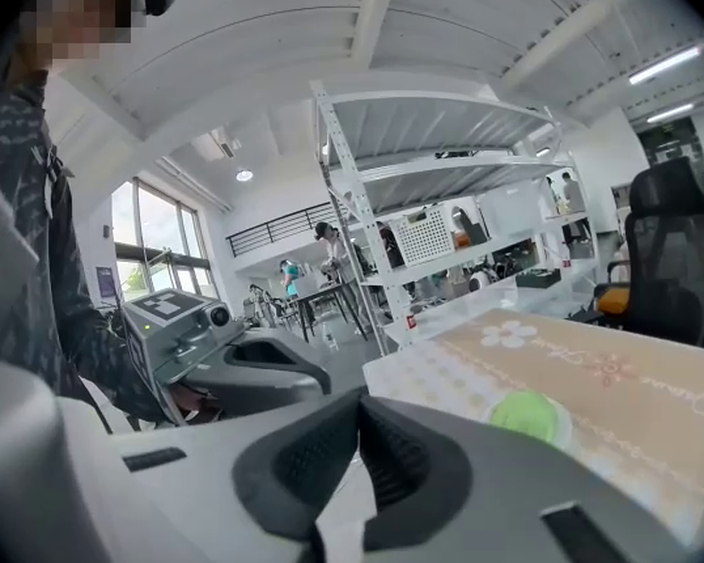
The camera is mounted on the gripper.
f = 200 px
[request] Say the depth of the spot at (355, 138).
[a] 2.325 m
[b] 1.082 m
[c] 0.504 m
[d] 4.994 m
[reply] [b] 1.082 m
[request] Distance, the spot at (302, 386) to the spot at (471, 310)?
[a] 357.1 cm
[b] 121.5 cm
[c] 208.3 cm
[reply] [b] 121.5 cm
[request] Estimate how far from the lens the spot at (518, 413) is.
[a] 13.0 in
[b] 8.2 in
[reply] [b] 8.2 in
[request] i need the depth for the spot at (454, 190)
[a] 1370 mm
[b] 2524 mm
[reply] [a] 1370 mm
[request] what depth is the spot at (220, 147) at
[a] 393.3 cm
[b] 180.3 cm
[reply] [a] 393.3 cm
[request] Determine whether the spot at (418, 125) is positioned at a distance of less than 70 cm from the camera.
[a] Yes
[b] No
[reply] [b] No
